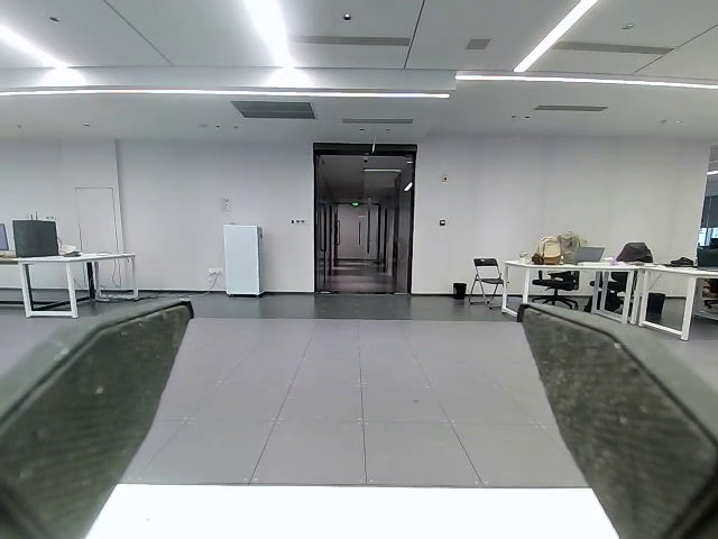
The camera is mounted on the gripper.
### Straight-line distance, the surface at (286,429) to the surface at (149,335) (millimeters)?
2016 millimeters

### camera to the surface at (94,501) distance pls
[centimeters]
6.1 centimeters

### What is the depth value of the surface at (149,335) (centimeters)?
7.8 centimeters

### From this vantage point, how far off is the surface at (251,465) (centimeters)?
161.7 centimeters

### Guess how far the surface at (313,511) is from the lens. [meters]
0.364 meters

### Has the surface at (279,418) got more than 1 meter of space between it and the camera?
yep

